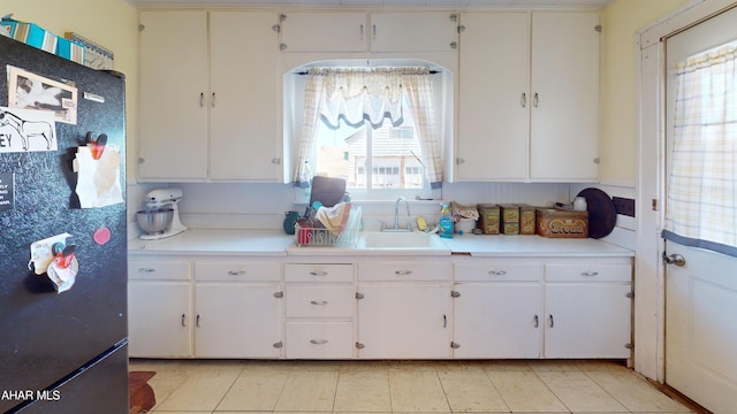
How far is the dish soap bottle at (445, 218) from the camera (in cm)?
259.1
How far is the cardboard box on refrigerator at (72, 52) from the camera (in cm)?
123.2
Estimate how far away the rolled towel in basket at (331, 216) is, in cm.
223.8
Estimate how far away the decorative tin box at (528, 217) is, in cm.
269.3
